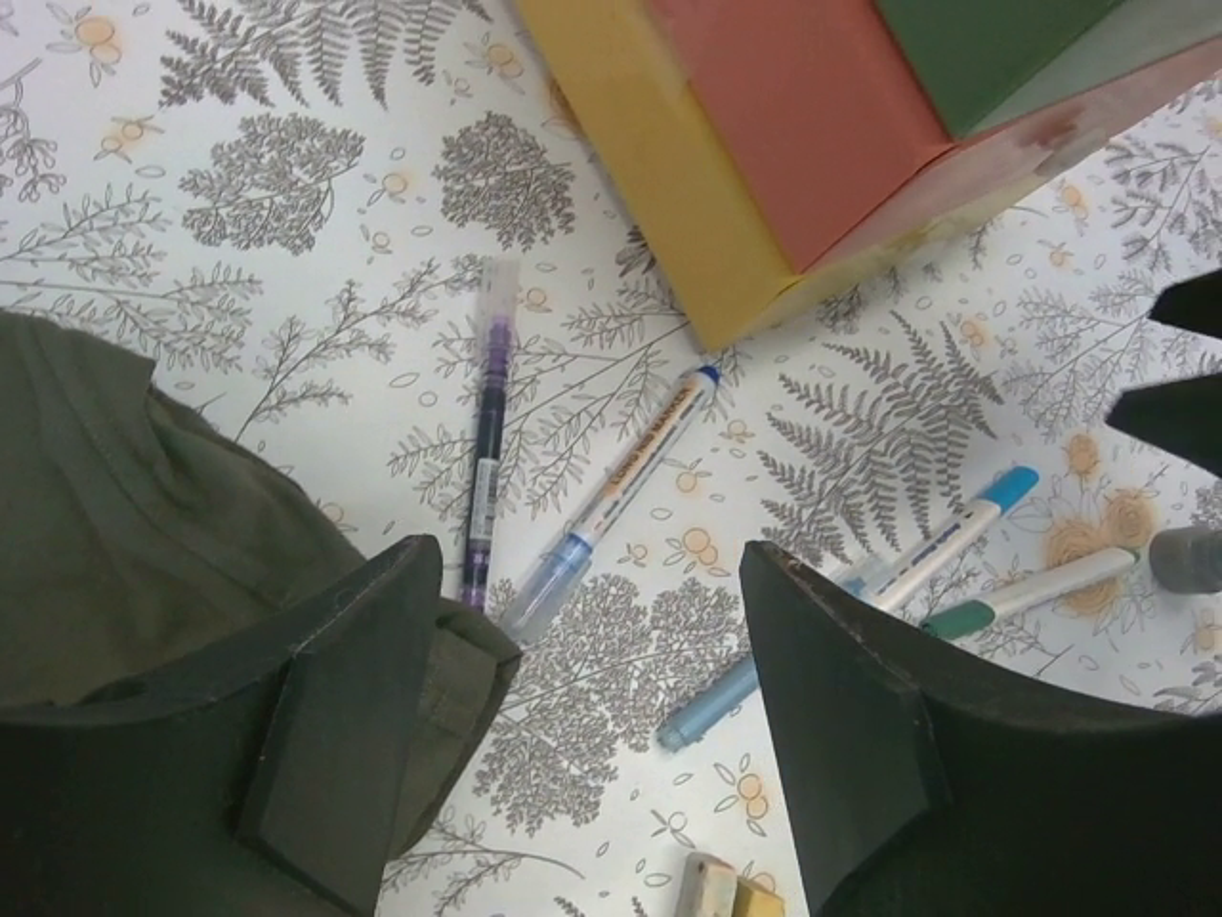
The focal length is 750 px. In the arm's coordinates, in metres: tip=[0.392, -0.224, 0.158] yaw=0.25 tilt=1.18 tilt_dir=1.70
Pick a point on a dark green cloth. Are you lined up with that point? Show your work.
Dark green cloth: pixel (155, 539)
Going straight down, the gripper lands at: (491, 612)
Gap right in the image ~ -0.102 m
Gap up in the image ~ 0.014 m
Image right, in the arm's axes = (cos(yaw), sin(yaw)) = (cos(0.25), sin(0.25)) = (0.969, 0.247)
Image up, in the arm's axes = (-sin(yaw), cos(yaw)) = (-0.247, 0.969)
Move = gap right * image right + gap up * image up = -0.102 * (0.969, 0.247) + 0.014 * (-0.247, 0.969) = (-0.102, -0.012) m
New position = tip + move = (0.392, -0.224) + (-0.102, -0.012) = (0.290, -0.236) m
Distance to move = sqrt((-0.102)**2 + (-0.012)**2) = 0.103 m
Lined up (within 0.02 m)? 0.103 >= 0.02, so no
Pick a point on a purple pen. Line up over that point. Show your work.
Purple pen: pixel (499, 285)
Going straight down, the gripper lands at: (491, 612)
Gap right in the image ~ -0.004 m
Gap up in the image ~ 0.127 m
Image right, in the arm's axes = (cos(yaw), sin(yaw)) = (cos(0.25), sin(0.25)) = (0.969, 0.247)
Image up, in the arm's axes = (-sin(yaw), cos(yaw)) = (-0.247, 0.969)
Move = gap right * image right + gap up * image up = -0.004 * (0.969, 0.247) + 0.127 * (-0.247, 0.969) = (-0.035, 0.122) m
New position = tip + move = (0.392, -0.224) + (-0.035, 0.122) = (0.357, -0.102) m
Distance to move = sqrt((-0.035)**2 + 0.122**2) = 0.127 m
Lined up before the move (within 0.02 m)? 0.127 >= 0.02, so no
